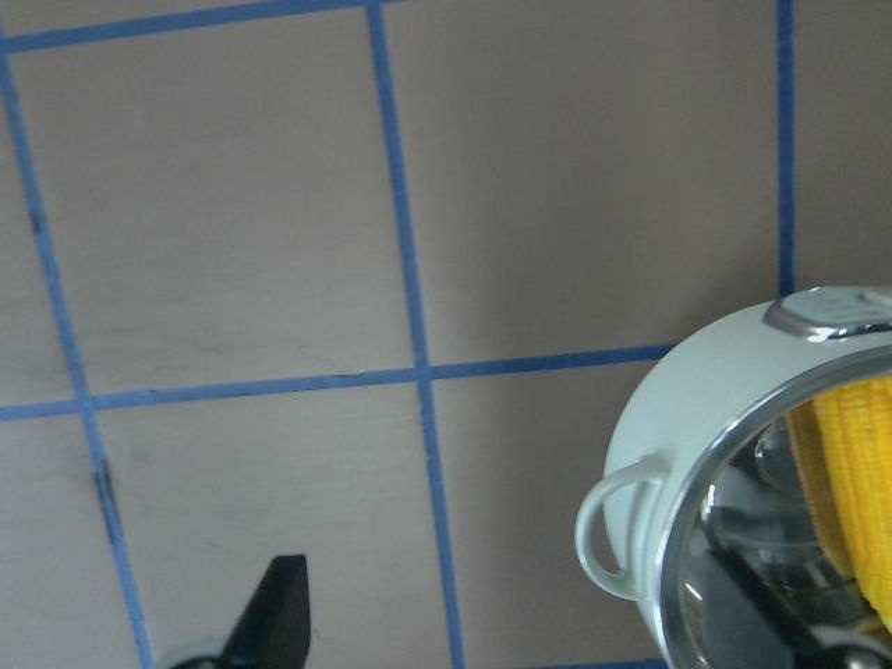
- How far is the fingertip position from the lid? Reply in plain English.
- Distance is 309mm.
